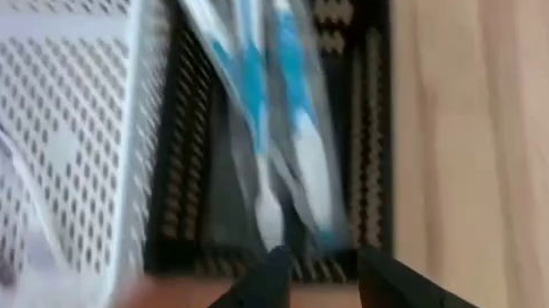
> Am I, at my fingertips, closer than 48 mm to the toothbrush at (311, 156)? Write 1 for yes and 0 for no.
0
